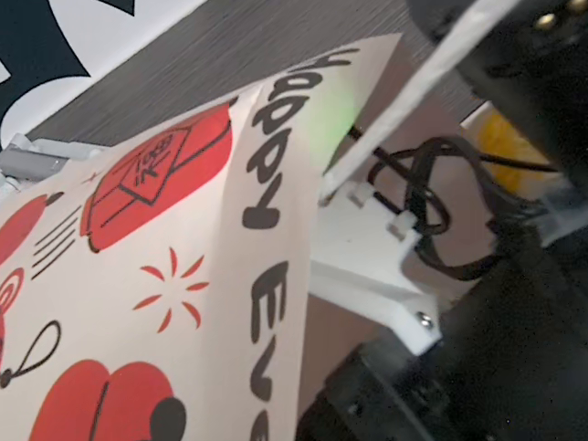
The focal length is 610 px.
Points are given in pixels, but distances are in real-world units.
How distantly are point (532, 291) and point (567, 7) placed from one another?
0.07 m

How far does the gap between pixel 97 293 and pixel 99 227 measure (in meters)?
0.03

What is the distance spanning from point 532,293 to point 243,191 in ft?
0.23

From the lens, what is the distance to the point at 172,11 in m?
0.57

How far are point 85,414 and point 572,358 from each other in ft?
0.36

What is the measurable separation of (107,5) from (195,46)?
9.2cm

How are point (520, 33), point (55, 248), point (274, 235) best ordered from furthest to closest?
point (55, 248)
point (274, 235)
point (520, 33)

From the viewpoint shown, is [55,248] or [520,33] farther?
[55,248]

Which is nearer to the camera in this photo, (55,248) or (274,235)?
(274,235)

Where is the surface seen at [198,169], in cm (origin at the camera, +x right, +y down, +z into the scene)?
(-2.5, -1.3, 16.2)

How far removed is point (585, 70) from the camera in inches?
3.50

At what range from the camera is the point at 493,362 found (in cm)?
14.7

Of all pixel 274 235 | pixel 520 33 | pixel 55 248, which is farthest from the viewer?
pixel 55 248

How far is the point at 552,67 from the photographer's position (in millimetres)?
90

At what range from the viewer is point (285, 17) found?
50.2 centimetres

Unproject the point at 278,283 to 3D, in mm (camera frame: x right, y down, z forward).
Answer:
(-3, 11, 119)

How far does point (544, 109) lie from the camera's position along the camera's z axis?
98 mm

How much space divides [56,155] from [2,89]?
0.373ft

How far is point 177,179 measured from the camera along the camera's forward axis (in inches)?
6.55

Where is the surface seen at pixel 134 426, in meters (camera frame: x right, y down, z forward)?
(-0.034, 0.041, 0.127)

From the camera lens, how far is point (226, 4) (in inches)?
21.10

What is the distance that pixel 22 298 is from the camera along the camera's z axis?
0.632ft
